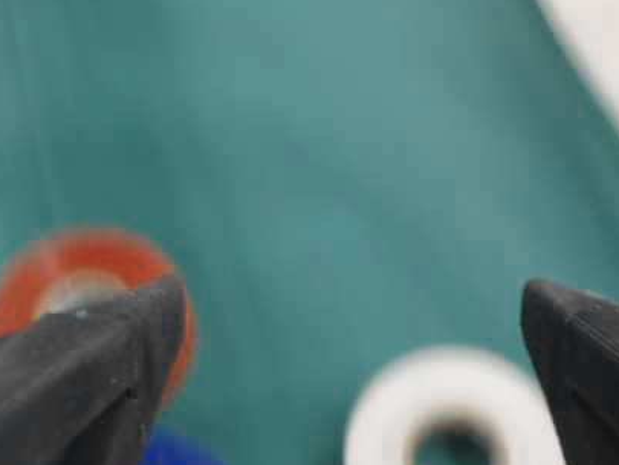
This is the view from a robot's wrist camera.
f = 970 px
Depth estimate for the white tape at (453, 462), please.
approximately 14 inches

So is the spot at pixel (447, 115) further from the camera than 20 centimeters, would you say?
yes

